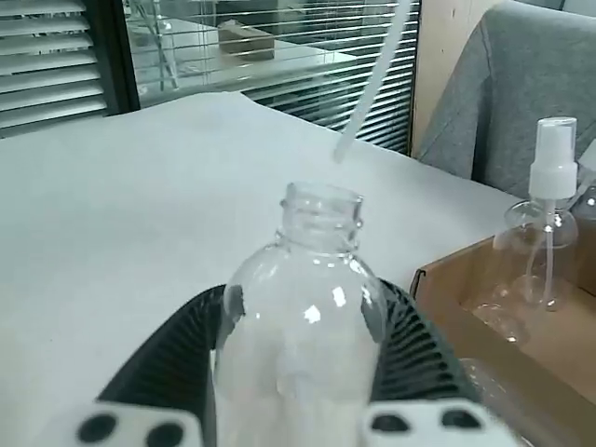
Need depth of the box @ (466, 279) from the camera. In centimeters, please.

28.8 cm or so.

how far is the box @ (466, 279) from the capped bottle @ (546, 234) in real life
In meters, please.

I get 0.066 m.

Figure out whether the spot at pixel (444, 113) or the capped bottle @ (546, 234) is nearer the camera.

Looks like the capped bottle @ (546, 234).

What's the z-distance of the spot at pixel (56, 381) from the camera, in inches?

Estimated at 9.6 in.

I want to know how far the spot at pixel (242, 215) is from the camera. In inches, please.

Close to 15.9 in.

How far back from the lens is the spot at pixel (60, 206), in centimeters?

Estimated at 40.6 cm.

